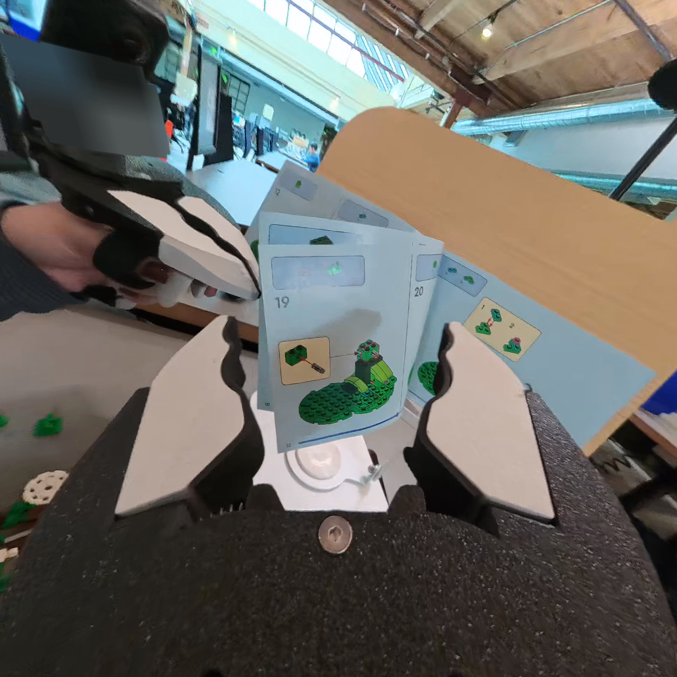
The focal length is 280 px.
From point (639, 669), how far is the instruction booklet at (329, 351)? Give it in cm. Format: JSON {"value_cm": 14.5}
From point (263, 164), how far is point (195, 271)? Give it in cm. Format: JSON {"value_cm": 379.3}
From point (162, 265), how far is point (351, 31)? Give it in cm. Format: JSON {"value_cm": 718.5}
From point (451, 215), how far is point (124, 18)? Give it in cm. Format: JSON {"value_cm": 23.7}
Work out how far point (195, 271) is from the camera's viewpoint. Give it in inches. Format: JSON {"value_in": 6.2}
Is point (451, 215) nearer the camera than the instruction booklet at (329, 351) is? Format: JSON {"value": false}
